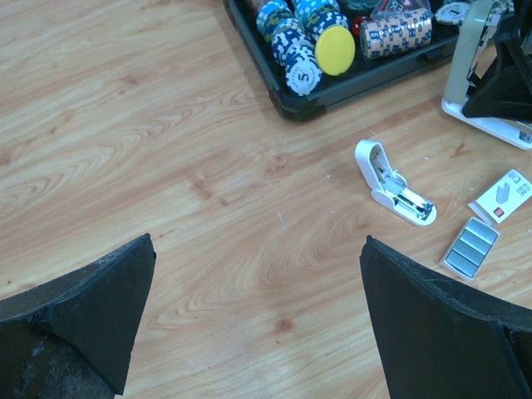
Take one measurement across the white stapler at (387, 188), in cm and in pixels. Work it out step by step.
Real span ≈ 3.5 cm
Opposite edges: (375, 199), (402, 176)
Span in pixels = √((402 − 375)² + (199 − 176)²) = 35 px
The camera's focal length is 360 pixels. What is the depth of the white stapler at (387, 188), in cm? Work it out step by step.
Depth = focal length × real span / span in pixels = 360 × 3.5 / 35 = 36.0 cm
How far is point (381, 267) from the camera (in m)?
0.124
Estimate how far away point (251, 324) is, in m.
0.348
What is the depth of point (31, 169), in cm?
42.8
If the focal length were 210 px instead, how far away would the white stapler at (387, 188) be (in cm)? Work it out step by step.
Depth = focal length × real span / span in pixels = 210 × 3.5 / 35 = 21.0 cm
